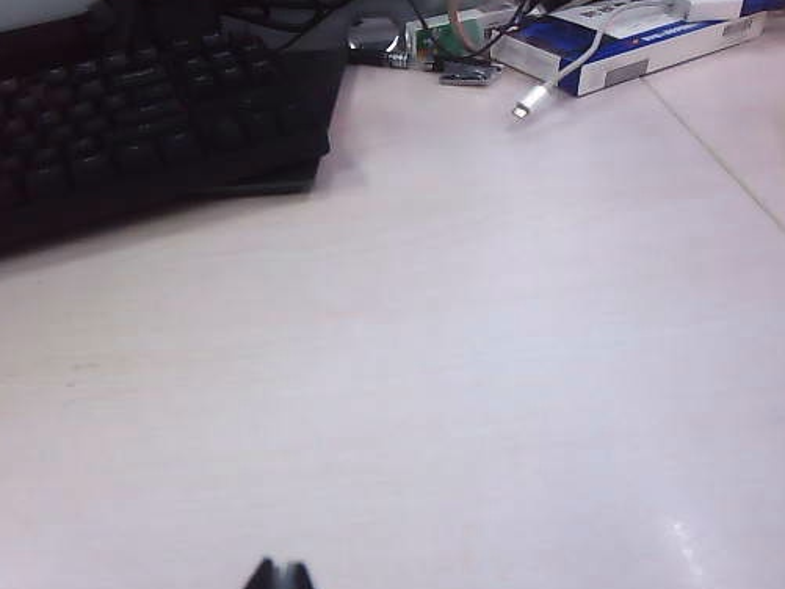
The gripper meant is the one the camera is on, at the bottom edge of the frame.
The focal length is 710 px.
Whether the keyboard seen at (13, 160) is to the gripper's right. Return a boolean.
False
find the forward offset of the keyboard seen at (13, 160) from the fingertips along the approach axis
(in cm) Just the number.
29.9
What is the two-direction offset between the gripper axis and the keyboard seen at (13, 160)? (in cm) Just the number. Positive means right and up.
(-17.3, -4.5)
